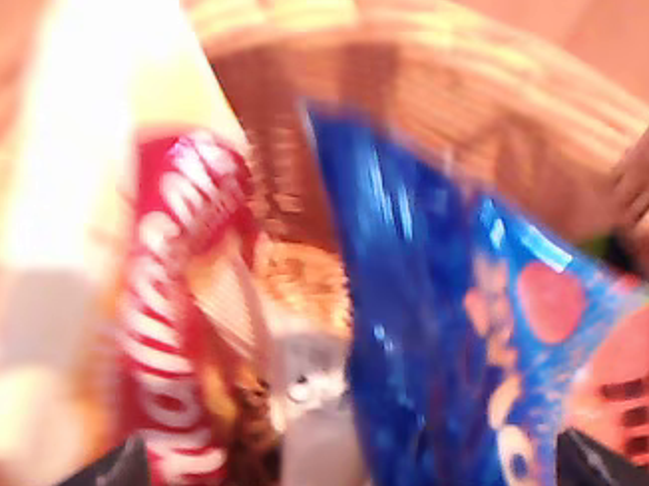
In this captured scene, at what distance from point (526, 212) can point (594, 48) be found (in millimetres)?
167

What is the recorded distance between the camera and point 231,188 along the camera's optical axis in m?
0.234

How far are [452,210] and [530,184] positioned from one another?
0.259ft

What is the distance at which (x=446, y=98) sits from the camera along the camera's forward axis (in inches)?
9.52

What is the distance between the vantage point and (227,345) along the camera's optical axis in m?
0.232

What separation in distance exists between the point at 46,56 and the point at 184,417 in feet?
0.296

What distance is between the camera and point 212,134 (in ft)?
0.743

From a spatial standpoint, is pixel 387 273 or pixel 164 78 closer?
pixel 387 273

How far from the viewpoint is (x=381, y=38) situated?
23.7 centimetres

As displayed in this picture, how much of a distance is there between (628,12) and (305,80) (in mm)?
210

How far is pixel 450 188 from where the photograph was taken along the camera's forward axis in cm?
17.4

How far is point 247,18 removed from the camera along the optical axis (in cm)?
23.6

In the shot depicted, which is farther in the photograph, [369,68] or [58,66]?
[369,68]

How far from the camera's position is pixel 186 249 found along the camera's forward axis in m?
0.218

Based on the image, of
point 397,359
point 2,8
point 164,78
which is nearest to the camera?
point 397,359

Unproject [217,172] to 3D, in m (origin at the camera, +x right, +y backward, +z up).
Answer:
(-0.027, -0.227, 0.018)

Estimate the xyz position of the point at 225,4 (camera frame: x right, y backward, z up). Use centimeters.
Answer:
(-2.6, -23.6, 6.2)

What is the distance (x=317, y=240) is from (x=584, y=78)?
12.0 cm

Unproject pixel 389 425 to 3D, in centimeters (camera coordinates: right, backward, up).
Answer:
(1.2, -16.7, -3.4)

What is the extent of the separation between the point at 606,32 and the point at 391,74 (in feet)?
0.613

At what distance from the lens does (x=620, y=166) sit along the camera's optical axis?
0.211m

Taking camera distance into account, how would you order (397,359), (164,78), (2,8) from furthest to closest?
(2,8) → (164,78) → (397,359)

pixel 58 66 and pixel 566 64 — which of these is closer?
pixel 58 66
